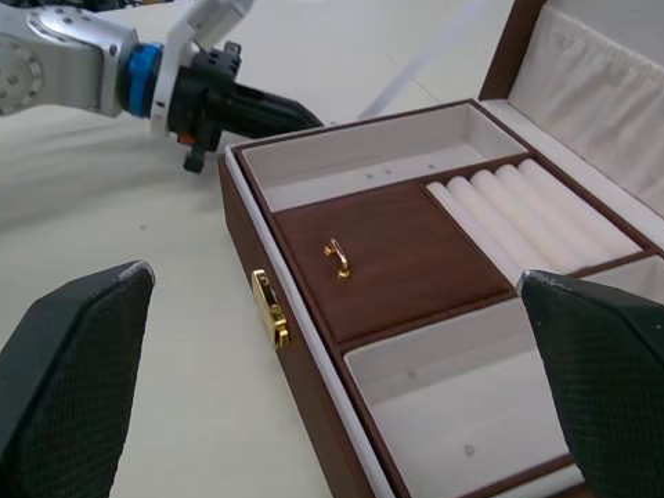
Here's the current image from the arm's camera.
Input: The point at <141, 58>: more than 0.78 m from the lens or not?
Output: no
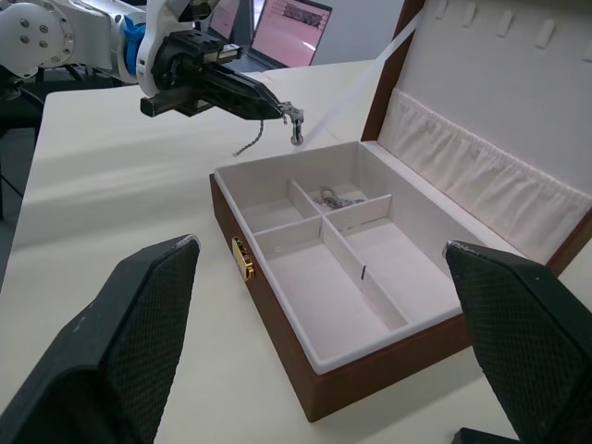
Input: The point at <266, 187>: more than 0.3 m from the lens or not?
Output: yes
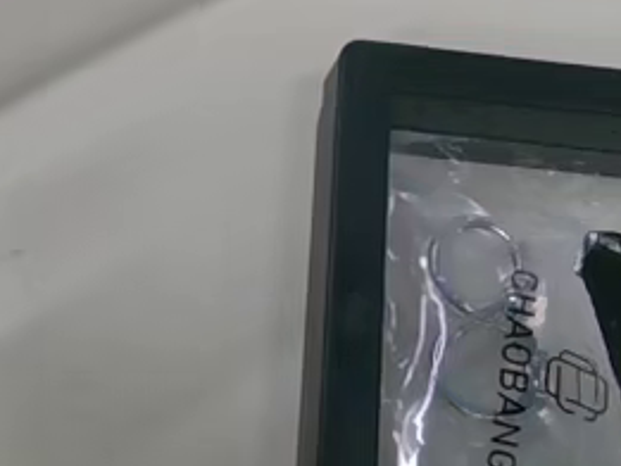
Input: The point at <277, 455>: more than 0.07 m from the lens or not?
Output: yes
